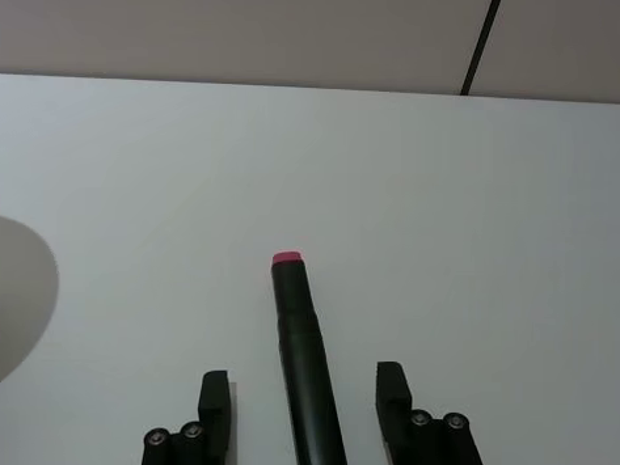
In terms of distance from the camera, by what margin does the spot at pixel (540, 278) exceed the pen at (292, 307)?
roughly 4.7 centimeters
